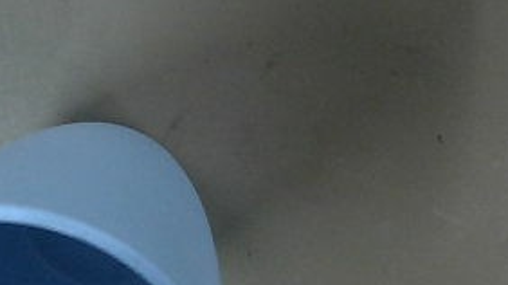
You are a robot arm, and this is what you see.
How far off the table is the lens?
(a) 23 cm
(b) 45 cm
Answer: a
